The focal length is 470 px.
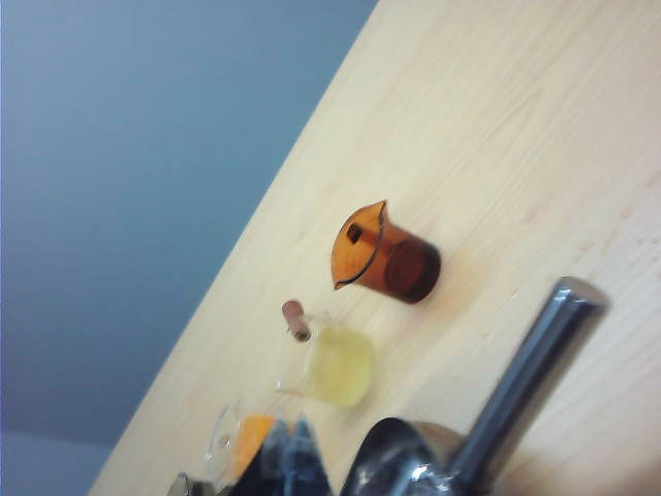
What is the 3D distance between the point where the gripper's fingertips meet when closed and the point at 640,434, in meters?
0.176

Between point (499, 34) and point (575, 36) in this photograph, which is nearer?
point (575, 36)

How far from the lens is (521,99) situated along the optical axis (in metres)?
0.337

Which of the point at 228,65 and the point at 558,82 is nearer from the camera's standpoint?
the point at 558,82

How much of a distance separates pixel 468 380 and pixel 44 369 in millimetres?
2348

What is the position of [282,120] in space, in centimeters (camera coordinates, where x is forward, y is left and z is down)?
(170.7, 19.6, -45.8)

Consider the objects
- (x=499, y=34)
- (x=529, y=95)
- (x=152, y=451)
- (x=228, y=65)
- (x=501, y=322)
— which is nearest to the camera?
(x=501, y=322)

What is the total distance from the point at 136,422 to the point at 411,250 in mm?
763

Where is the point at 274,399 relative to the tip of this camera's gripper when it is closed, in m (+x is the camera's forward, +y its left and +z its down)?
(0.378, 0.054, 0.117)

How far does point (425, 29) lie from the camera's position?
1.621 feet

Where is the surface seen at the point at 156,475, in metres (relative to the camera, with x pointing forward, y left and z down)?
(0.683, 0.260, 0.332)

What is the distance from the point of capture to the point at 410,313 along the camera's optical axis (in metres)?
0.350

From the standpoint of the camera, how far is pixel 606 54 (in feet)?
0.947

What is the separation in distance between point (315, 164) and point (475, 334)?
37.1 centimetres

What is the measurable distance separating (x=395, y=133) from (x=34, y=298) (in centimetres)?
195.4

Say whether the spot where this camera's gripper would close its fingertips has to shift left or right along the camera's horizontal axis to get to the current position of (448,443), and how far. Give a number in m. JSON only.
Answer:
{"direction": "right", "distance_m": 0.059}

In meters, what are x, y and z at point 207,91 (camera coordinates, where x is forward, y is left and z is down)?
(1.589, 0.436, -0.523)

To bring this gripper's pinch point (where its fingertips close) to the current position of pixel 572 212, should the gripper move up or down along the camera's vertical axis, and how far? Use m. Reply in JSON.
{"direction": "up", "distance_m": 0.056}

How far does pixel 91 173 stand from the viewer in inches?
65.63

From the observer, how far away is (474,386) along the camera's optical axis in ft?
0.911

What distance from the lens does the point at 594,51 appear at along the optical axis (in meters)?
0.298

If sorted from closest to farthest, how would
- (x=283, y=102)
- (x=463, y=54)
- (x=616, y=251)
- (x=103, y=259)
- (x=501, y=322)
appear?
1. (x=616, y=251)
2. (x=501, y=322)
3. (x=463, y=54)
4. (x=283, y=102)
5. (x=103, y=259)

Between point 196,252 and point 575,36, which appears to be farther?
point 196,252

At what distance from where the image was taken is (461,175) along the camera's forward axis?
360 millimetres

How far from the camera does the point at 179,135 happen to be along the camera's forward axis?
1.654 m

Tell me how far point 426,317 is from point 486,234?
72 millimetres

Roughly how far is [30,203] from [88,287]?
42.2cm
